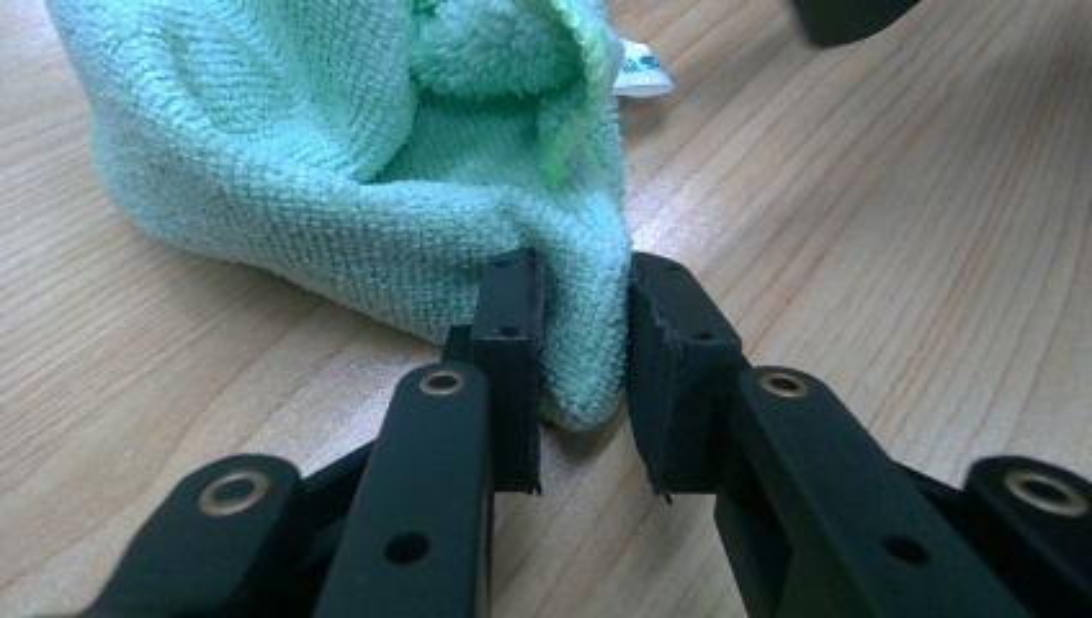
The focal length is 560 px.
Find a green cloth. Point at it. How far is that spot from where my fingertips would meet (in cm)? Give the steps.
Where the fingertips would meet: pixel (596, 341), depth ≈ 11.2 cm
Green cloth: pixel (390, 168), depth ≈ 11.7 cm
Ahead = object depth - fingertip depth = 11.7 - 11.2 = 0.5 cm
Right of the fingertips ≈ -4.3 cm
Down from the fingertips ≈ -3.6 cm
Total distance = √(ahead² + right² + down²) = √(0.5² + (-4.3)² + (-3.6)²) = 5.6 cm
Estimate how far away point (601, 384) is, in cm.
9.2
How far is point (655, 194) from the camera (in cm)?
13.6
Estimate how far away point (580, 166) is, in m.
0.110
